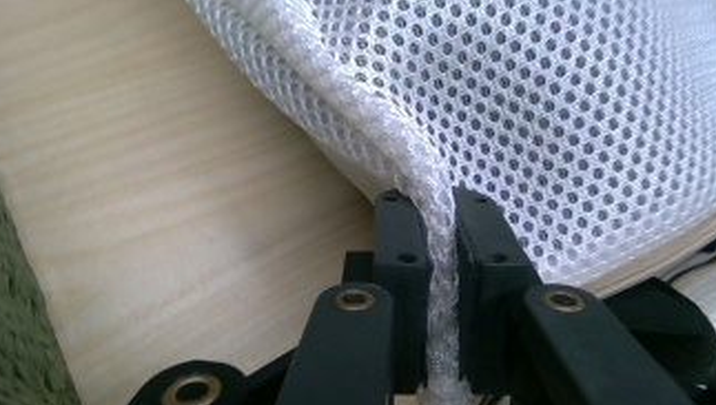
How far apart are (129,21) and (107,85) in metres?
0.038

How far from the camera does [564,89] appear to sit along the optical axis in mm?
135

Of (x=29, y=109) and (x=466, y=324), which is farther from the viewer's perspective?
(x=29, y=109)

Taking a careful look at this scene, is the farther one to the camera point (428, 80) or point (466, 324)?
point (428, 80)

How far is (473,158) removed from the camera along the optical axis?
5.23 inches

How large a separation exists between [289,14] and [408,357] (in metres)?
0.097

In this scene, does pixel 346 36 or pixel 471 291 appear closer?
pixel 471 291

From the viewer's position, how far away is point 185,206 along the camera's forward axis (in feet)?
0.586

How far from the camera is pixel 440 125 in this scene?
13.8 cm

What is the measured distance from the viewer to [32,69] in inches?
7.83

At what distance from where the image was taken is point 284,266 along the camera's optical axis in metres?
0.173

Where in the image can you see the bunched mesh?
(597,96)

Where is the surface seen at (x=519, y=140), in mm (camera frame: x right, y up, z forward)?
(45, 17, 132)

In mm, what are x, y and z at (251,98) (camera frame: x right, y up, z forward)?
(-44, 44, 211)

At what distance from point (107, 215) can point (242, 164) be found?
50 millimetres

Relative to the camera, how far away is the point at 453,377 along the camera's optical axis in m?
0.091

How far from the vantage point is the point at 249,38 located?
0.150m

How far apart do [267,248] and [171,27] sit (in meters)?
0.117
